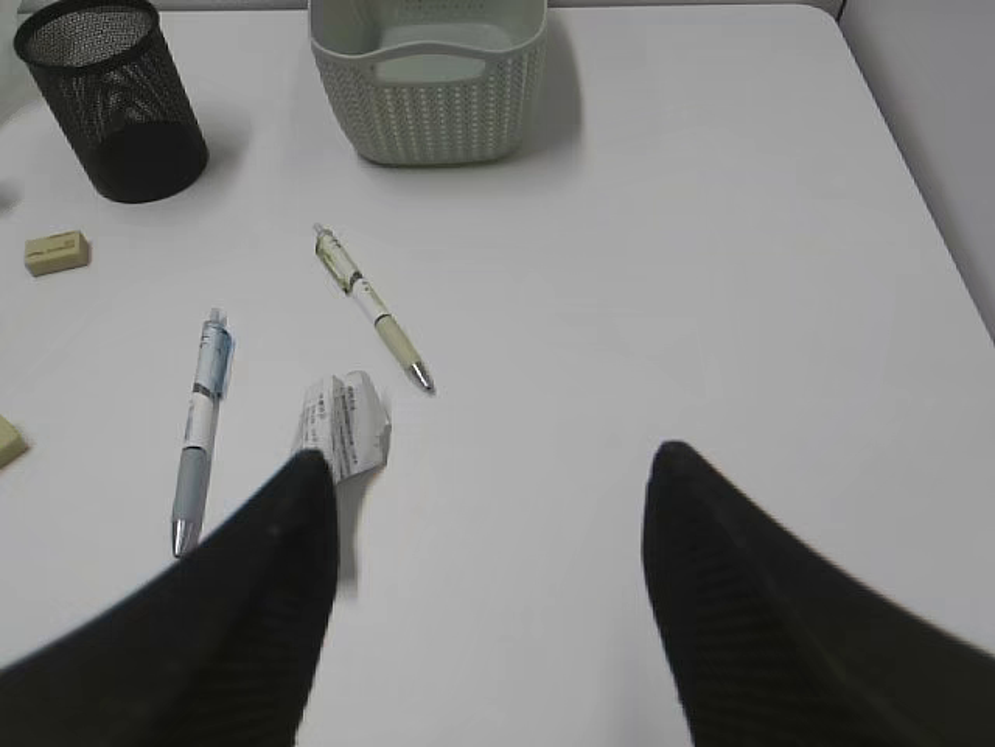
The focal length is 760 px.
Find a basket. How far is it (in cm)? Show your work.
Position in the image: (429, 81)
Edges: (322, 82), (540, 82)
Apparent size = 540 - 322 = 218 px
Actual size ≈ 13.3 cm
Distance = focal length * actual size / apparent size = 760 * 13.3 / 218 = 46.4 cm
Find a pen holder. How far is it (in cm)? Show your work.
Position in the image: (115, 86)
Edges: (59, 125), (174, 68)
Apparent size = sqrt((174 - 59)^2 + (125 - 68)^2) = 128 px
Actual size ≈ 7.4 cm
Distance = focal length * actual size / apparent size = 760 * 7.4 / 128 = 43.9 cm
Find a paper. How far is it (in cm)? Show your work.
Position in the image: (344, 424)
Edges: (320, 381), (357, 473)
Apparent size = sqrt((357 - 320)^2 + (473 - 381)^2) = 99 px
Actual size ≈ 4.9 cm
Distance = focal length * actual size / apparent size = 760 * 4.9 / 99 = 37.6 cm
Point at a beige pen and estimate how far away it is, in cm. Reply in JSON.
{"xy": [330, 249], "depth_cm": 46.0}
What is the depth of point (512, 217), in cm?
48.5
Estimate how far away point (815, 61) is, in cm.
58.0
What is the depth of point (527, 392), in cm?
40.3
